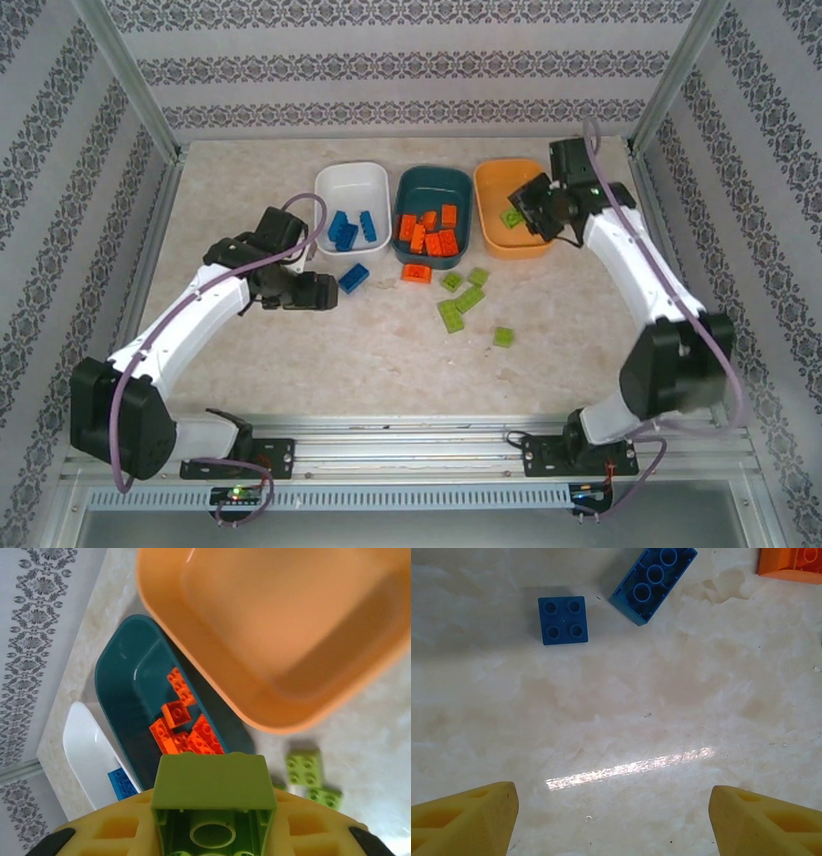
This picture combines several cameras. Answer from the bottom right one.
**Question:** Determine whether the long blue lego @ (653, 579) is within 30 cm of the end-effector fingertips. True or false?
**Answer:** true

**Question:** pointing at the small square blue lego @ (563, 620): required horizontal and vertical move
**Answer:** 3.5 cm to the left, 4.7 cm up

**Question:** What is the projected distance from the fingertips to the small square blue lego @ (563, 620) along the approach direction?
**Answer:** around 11.1 cm

